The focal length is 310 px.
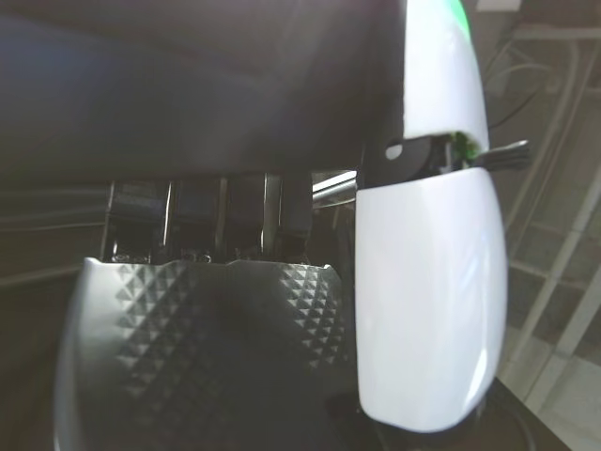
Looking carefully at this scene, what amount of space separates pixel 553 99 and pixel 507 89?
0.250 metres

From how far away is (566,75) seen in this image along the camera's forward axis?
1633 millimetres

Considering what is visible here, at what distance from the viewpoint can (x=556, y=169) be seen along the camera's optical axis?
1827 mm

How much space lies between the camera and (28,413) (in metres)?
0.372

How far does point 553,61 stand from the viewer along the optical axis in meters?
1.641

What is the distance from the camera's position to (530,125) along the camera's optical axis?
6.005 feet

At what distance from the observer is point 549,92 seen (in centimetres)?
171.1

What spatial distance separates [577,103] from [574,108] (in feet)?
0.084

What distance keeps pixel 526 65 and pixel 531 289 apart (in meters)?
1.402

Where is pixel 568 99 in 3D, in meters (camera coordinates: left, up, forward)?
(-1.426, 0.824, 1.670)

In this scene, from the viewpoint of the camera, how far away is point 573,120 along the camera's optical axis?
169.5 centimetres

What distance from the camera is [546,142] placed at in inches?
71.41

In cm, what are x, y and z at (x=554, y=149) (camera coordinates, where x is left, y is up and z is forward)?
(-143.9, 58.0, 180.0)

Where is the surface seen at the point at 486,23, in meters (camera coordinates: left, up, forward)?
(-0.956, 1.222, 1.645)

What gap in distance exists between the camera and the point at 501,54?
1.751 m

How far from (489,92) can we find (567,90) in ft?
1.299
